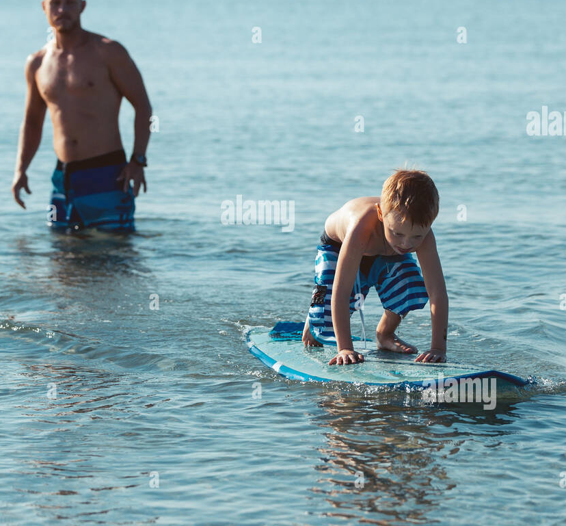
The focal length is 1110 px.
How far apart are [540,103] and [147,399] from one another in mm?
18109

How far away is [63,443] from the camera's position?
592cm

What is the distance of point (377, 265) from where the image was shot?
698 centimetres

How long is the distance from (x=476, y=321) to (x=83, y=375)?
305cm

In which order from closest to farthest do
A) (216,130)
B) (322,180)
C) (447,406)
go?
(447,406), (322,180), (216,130)

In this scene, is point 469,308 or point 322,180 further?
point 322,180

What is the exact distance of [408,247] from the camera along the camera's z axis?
623cm

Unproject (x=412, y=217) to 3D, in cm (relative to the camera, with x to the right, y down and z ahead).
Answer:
(70, -24, 601)

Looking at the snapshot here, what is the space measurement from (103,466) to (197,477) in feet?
1.64

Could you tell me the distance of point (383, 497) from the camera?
17.3 ft

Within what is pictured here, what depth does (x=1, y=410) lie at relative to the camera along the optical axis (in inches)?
254

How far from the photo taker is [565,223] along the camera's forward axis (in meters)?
12.1

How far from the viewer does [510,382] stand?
6.54 meters

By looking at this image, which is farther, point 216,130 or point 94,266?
point 216,130

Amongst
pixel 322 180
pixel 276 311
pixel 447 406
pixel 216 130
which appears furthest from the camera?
pixel 216 130

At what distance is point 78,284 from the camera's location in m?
9.36

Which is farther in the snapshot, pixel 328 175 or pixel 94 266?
pixel 328 175

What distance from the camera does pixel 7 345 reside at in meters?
7.80

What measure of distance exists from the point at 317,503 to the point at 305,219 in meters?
7.40

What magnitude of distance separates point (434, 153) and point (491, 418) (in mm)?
11514

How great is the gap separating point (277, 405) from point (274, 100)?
17.9m

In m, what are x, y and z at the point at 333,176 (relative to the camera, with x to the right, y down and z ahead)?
(0.70, -1.21, 15.48)

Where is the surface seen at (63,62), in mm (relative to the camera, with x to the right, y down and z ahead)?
(-1993, -1823, 10055)
